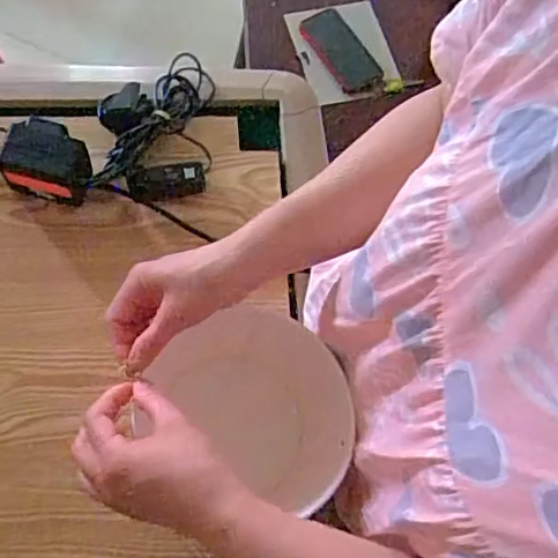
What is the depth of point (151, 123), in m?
0.659
